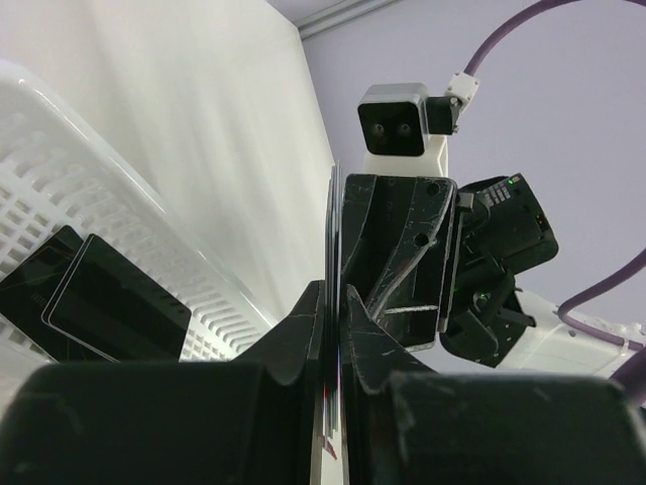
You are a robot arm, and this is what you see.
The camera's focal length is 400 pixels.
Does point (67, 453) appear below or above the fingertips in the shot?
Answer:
below
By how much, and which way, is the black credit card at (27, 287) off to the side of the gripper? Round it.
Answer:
left: 13 cm
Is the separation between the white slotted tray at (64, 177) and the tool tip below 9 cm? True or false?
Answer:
false
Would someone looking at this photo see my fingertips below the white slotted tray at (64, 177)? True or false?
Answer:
true
